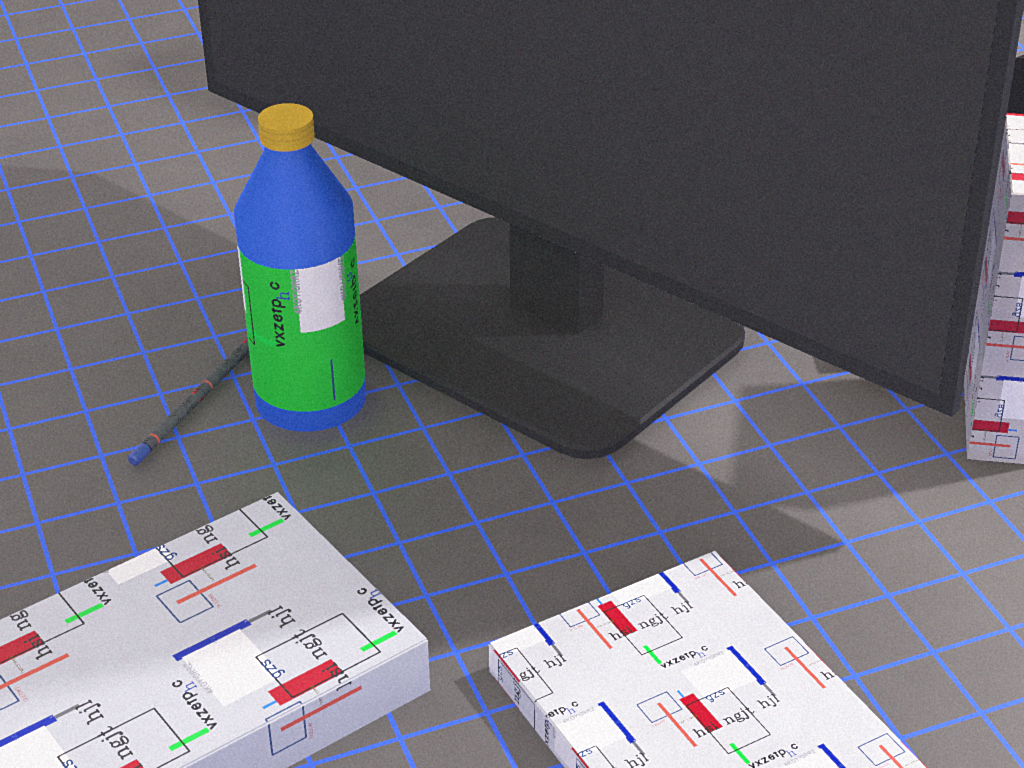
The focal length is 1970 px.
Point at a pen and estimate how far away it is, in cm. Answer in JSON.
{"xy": [188, 404], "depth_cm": 117.2}
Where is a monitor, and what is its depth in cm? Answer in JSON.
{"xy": [659, 180], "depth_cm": 109.6}
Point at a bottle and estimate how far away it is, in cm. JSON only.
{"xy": [300, 280], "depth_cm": 109.6}
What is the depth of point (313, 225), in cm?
108.1
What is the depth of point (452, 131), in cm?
119.0
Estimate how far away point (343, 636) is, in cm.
97.3
